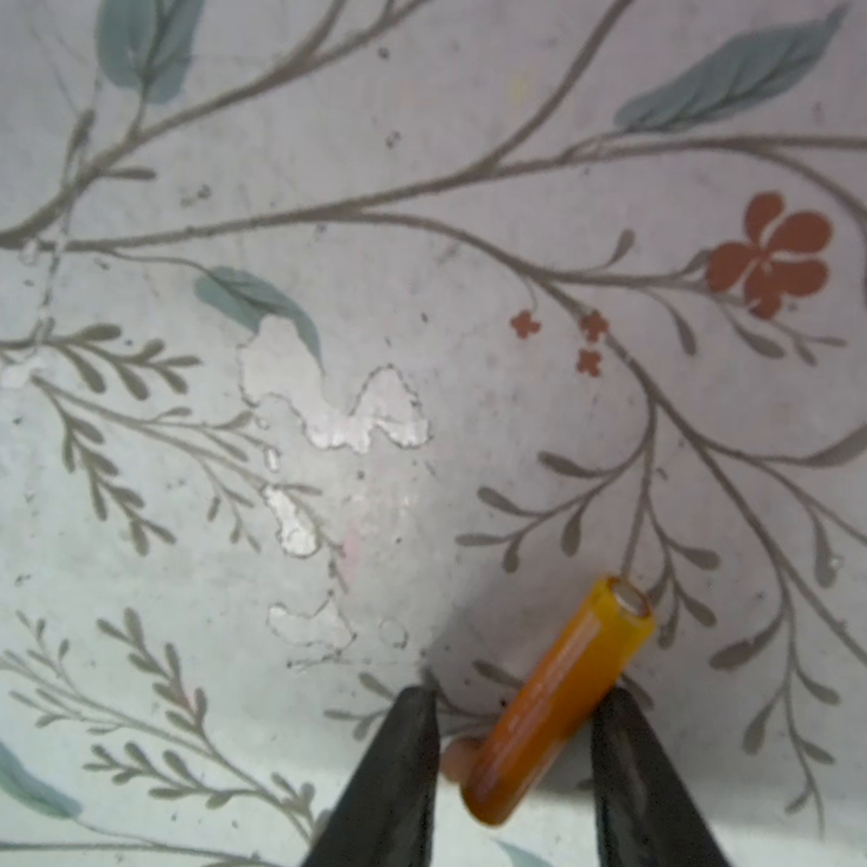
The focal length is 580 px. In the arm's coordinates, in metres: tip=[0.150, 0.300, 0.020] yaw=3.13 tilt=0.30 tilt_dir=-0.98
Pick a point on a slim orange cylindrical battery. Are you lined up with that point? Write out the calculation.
Slim orange cylindrical battery: at (610, 627)
Where the gripper would land: (509, 723)
Offset right in the picture: about 0.016 m
Offset up in the picture: about 0.019 m
Picture right, in the arm's axes = (cos(yaw), sin(yaw)) = (cos(3.13), sin(3.13)) = (-1.000, 0.012)
Picture up, in the arm's axes = (-sin(yaw), cos(yaw)) = (-0.012, -1.000)
Move = offset right * picture right + offset up * picture up = 0.016 * (-1.000, 0.012) + 0.019 * (-0.012, -1.000) = (-0.016, -0.019) m
New position = tip + move = (0.150, 0.300) + (-0.016, -0.019) = (0.134, 0.281) m
Distance to move = sqrt((-0.016)^2 + (-0.019)^2) = 0.025 m
Lined up (within 0.02 m)? 0.025 >= 0.02, so no
